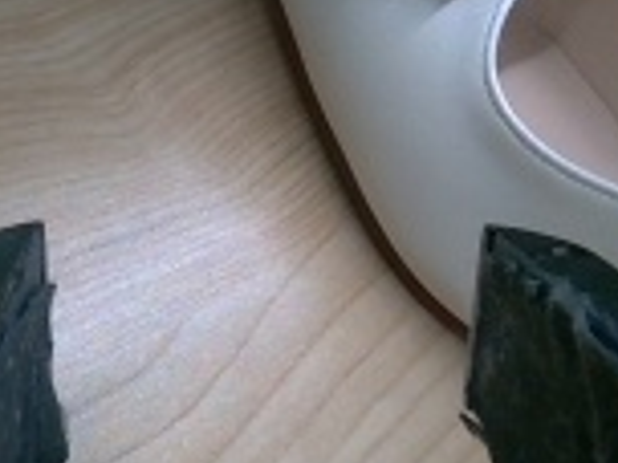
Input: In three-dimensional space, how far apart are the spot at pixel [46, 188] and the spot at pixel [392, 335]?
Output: A straight line from the spot at pixel [46, 188] to the spot at pixel [392, 335] would be 7.1 cm long.
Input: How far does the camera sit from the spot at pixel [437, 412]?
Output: In this image, the depth of the spot at pixel [437, 412] is roughly 16.9 cm.
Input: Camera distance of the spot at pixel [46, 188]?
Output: The spot at pixel [46, 188] appears at a camera distance of 15.1 cm.
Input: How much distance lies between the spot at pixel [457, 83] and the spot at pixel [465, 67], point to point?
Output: A straight line from the spot at pixel [457, 83] to the spot at pixel [465, 67] would be 0.3 cm long.
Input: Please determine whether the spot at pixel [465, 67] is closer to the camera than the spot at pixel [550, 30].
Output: Yep.
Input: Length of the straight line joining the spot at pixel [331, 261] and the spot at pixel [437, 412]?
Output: Measured point to point, the spot at pixel [331, 261] and the spot at pixel [437, 412] are 3.4 cm apart.
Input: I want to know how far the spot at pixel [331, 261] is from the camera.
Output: In camera coordinates, the spot at pixel [331, 261] has a depth of 17.4 cm.
